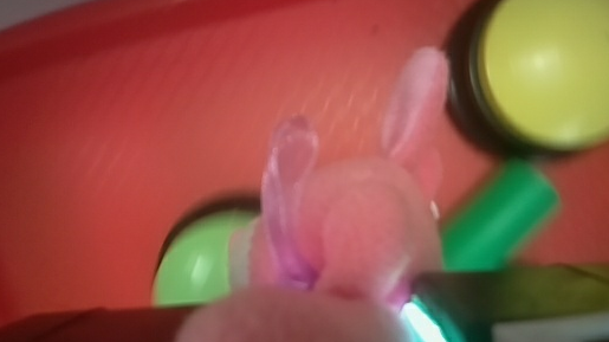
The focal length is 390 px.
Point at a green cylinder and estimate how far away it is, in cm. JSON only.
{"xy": [517, 202], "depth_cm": 16.3}
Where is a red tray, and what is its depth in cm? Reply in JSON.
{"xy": [125, 109], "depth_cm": 18.7}
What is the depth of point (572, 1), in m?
0.145
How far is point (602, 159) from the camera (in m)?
0.186
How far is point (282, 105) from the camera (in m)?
0.186
